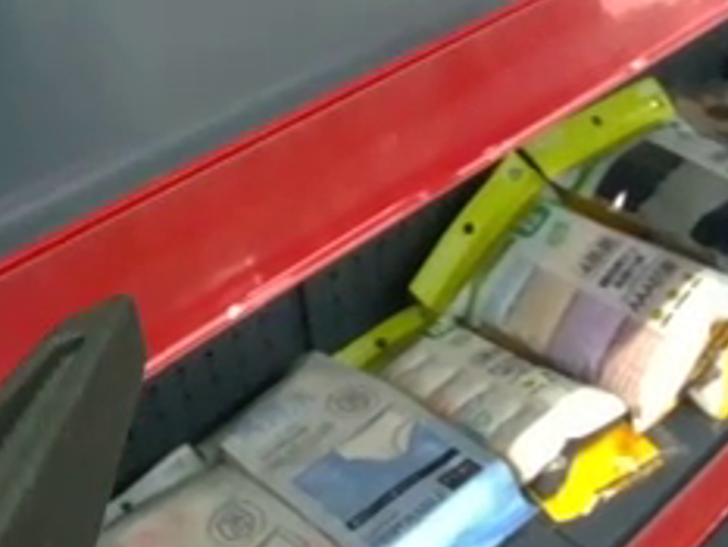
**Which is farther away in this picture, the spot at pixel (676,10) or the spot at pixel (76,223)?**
The spot at pixel (676,10)

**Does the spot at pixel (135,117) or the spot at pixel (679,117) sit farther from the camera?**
The spot at pixel (679,117)

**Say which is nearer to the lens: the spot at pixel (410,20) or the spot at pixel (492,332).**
The spot at pixel (410,20)

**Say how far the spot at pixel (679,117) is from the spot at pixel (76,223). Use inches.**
~32.3 in

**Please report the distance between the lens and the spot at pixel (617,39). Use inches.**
~13.7 in

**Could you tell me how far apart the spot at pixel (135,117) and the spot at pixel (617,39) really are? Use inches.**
~6.6 in

